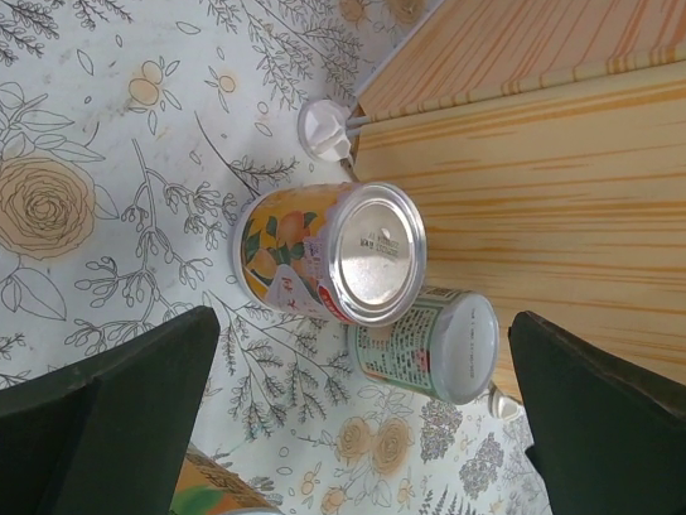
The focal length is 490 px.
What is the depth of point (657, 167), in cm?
19.3
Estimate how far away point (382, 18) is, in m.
0.318
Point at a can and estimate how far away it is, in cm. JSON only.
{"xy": [332, 251], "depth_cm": 19.9}
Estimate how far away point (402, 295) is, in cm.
23.2
